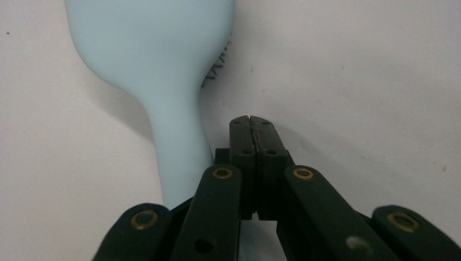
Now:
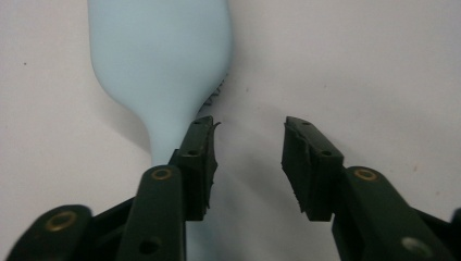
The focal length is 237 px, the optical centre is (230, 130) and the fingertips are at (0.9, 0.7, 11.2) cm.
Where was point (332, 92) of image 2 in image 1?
[349, 75]
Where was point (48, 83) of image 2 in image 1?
[33, 55]
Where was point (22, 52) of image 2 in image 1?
[4, 20]
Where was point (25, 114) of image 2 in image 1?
[9, 90]
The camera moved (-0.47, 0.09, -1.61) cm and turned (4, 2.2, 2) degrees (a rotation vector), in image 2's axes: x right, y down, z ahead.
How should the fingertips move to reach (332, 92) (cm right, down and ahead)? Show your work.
Same point in image 1: (349, 75)
Lens distortion: small
With the camera's turn undone = (349, 75) rotated by (-4, -2.2, -2) degrees = (335, 89)
Parallax in x = 335 − 332 = 3 px, too small to triangulate
Depth by eye ≈ 13.8 cm
Right of the camera = (x − centre x) × depth ÷ focal length = (332 − 230) × 13.8 ÷ 237 = 5.9 cm
Down from the camera = (y − centre y) × depth ÷ focal length = (92 − 130) × 13.8 ÷ 237 = -2.2 cm
Offset = (right, down, depth) − fingertips = (5.9, -2.2, 13.8) − (0.9, 0.7, 11.2) = (5.0, -2.9, 2.6) cm
Is that point where the fingertips would close? no
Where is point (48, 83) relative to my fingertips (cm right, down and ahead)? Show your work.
Same point in image 1: (33, 55)
Lens distortion: small
With the camera's turn undone = (33, 55) rotated by (-4, -2.2, -2) degrees = (19, 78)
Parallax in x = 19 − 48 = -29 px
Pixels from centre = 19 − 230 = -211 px
Depth = (focal length × move right − pixels from centre × move ahead) ÷ parallax = (237 × (-0.47) − (-211) × (-1.61)) ÷ (-29) = (-111.39 − 339.71) ÷ (-29) = -451.1 ÷ (-29) = 15.6 cm
Right of the camera = (x − centre x) × depth ÷ focal length = (48 − 230) × 15.6 ÷ 237 = -12.0 cm
Down from the camera = (y − centre y) × depth ÷ focal length = (83 − 130) × 15.6 ÷ 237 = -3.1 cm
Offset = (right, down, depth) − fingertips = (-12.0, -3.1, 15.6) − (0.9, 0.7, 11.2) = (-12.9, -3.8, 4.4) cm
Is that point where the fingertips would close? no
